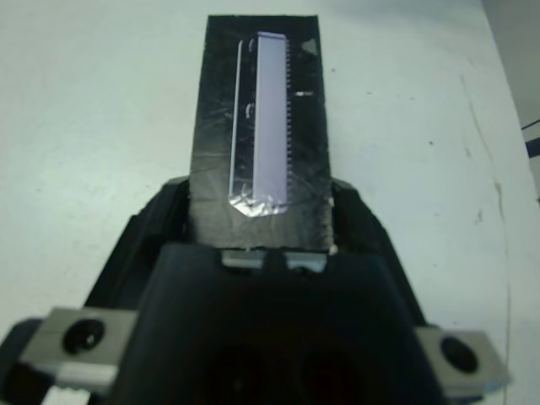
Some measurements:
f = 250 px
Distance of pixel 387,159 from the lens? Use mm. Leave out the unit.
200
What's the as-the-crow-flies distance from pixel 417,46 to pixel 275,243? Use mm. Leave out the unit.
290
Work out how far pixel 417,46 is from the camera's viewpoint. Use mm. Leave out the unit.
254
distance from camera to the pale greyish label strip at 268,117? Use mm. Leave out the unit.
104
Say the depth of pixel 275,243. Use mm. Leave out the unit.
88
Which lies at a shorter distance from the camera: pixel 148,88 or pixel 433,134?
pixel 148,88
